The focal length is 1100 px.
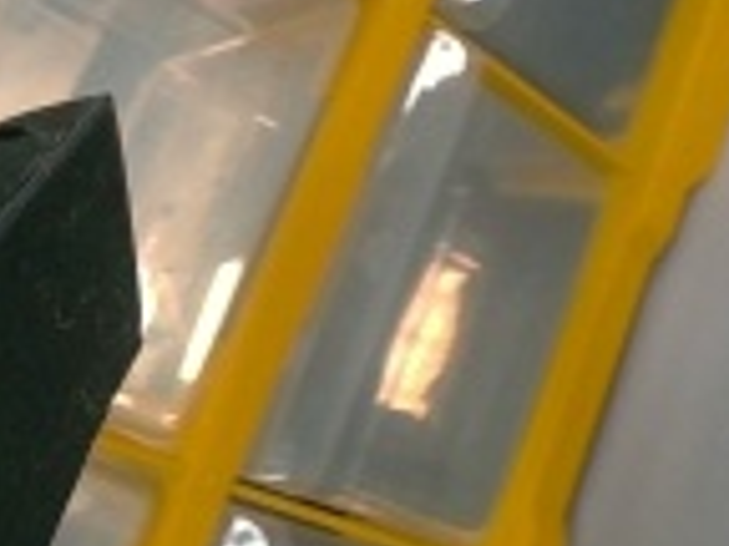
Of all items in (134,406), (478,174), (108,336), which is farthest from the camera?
(478,174)

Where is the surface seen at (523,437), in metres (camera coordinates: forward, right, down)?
(0.296, 0.044, 0.045)

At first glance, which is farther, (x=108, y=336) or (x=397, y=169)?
(x=397, y=169)

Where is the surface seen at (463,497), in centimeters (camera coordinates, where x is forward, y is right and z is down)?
(28.6, 2.6, 5.9)

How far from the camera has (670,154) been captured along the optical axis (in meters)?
0.31

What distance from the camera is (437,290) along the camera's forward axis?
27.7cm

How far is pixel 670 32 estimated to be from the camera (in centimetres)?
31.9

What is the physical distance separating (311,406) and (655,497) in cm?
10.0

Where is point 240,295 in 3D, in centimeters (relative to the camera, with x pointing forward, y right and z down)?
(24.7, -2.7, 0.5)

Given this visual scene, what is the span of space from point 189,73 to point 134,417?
0.07 meters

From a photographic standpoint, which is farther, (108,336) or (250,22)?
(250,22)

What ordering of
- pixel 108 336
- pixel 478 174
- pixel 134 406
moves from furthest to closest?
pixel 478 174
pixel 134 406
pixel 108 336

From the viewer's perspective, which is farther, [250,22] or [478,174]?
[478,174]

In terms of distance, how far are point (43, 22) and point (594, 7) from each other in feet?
0.51

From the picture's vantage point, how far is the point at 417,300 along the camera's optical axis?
0.898 ft

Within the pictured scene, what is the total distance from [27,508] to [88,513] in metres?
0.15

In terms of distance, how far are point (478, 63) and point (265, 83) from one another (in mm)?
55

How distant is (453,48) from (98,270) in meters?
0.18

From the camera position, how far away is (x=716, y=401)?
0.28 metres

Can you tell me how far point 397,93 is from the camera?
0.26 metres

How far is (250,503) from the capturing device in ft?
0.80

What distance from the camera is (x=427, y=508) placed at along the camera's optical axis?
0.28 meters

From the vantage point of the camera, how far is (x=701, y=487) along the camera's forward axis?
27.6cm
